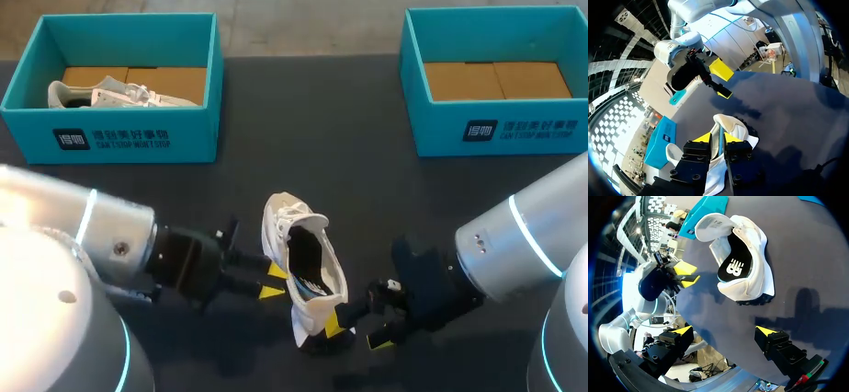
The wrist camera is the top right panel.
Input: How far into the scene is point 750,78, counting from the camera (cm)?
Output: 38.8 cm
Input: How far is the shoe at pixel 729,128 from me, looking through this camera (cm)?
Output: 15.2 cm
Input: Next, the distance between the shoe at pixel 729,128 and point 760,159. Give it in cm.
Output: 11.9 cm
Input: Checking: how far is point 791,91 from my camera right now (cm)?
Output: 19.3 cm
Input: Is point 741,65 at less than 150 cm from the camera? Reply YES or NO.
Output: NO
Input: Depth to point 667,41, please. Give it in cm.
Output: 23.3 cm
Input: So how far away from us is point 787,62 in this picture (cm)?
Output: 118.3 cm
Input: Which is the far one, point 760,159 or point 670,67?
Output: point 670,67
